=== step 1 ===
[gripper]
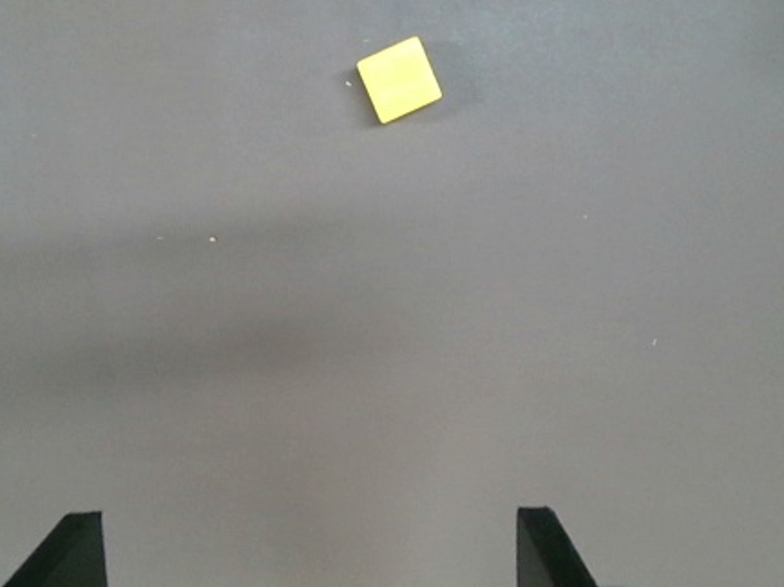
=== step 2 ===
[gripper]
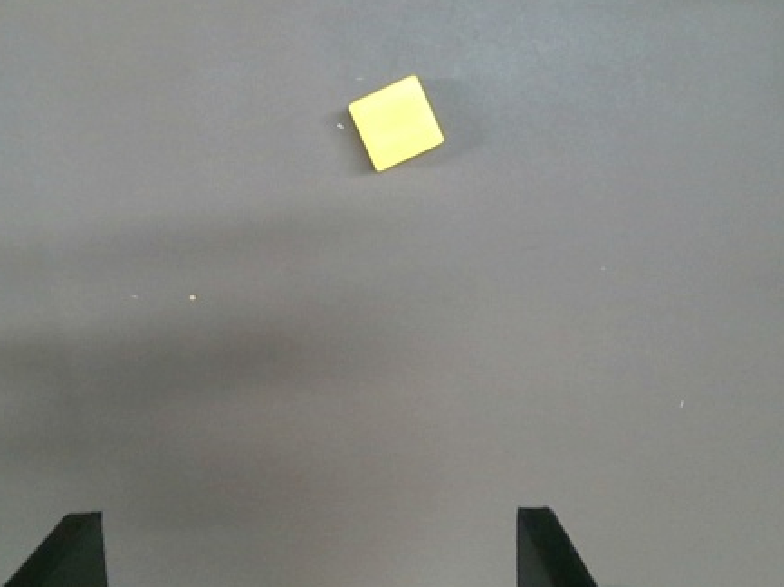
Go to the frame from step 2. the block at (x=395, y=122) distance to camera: 46.4 cm.
